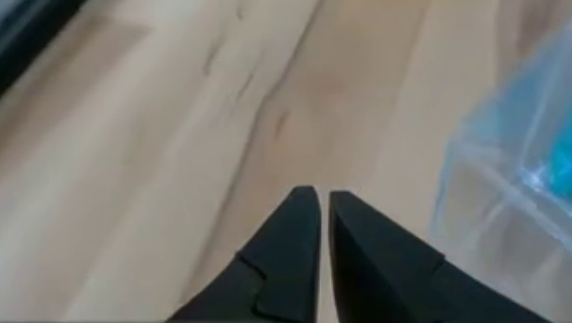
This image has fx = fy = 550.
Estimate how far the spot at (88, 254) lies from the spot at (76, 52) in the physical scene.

approximately 12.4 centimetres

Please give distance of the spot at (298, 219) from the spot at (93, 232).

approximately 16.1 centimetres

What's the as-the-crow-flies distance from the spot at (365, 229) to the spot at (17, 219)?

approximately 19.9 centimetres

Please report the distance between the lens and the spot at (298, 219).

approximately 9.1 centimetres

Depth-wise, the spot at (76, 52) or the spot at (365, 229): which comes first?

the spot at (365, 229)

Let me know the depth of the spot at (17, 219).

approximately 23.7 centimetres

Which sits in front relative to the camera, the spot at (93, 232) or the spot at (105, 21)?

the spot at (93, 232)

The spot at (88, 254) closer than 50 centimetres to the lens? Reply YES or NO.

YES

